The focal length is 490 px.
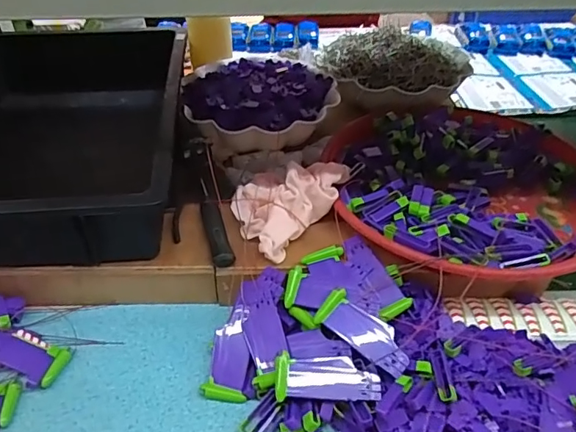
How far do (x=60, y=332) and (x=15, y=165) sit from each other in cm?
32.1

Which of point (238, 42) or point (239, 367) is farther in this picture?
point (238, 42)

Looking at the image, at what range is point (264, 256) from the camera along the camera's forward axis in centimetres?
50.4

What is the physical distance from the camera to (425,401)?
420 millimetres

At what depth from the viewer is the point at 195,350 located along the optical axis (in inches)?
19.40

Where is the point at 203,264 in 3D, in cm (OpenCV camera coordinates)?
(-8.7, 5.0, 50.2)

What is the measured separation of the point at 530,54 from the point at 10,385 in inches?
44.28

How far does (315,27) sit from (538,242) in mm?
810

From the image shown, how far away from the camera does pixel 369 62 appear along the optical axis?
2.389ft

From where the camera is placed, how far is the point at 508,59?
108.0cm

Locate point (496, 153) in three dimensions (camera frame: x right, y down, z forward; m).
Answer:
(0.254, -0.076, 0.623)

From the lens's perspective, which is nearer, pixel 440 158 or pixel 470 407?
pixel 470 407

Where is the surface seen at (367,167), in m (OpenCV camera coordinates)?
(0.097, -0.059, 0.612)

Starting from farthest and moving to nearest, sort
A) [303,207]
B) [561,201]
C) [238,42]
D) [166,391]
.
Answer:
[238,42] → [561,201] → [303,207] → [166,391]

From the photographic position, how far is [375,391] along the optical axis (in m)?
0.423

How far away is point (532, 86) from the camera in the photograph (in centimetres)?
98.0

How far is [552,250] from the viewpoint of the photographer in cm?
52.6

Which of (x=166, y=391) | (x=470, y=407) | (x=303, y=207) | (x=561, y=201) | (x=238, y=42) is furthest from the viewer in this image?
(x=238, y=42)

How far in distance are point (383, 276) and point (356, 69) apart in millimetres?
360

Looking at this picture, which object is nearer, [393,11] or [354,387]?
[354,387]

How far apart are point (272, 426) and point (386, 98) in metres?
0.458

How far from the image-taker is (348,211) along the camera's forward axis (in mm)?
523

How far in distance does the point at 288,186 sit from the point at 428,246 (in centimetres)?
15.4
